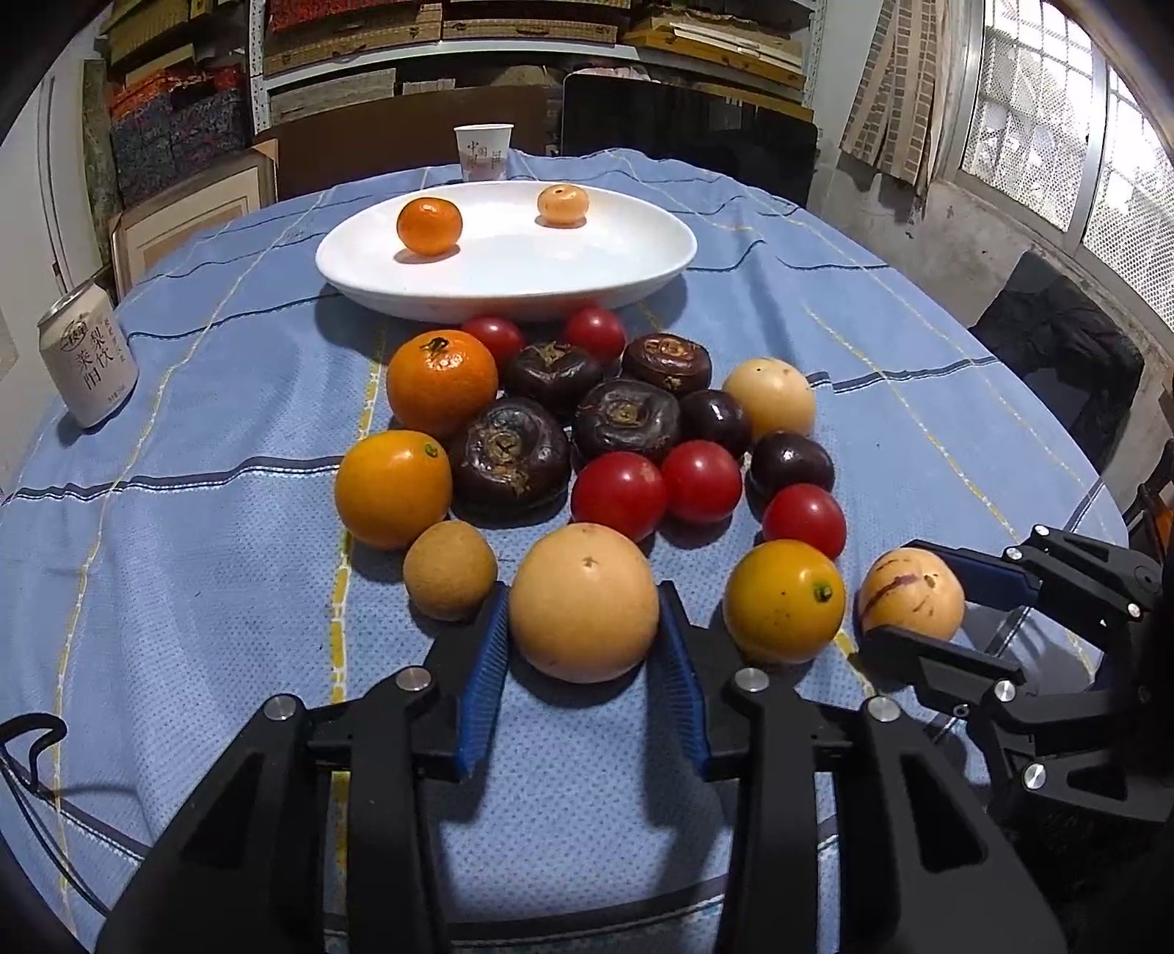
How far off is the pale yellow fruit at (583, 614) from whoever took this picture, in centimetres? ~9.7 centimetres
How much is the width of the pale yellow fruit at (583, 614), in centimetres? ~3.6 centimetres
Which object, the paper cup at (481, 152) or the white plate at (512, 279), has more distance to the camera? the paper cup
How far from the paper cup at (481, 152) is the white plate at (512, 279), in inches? ~12.7 inches
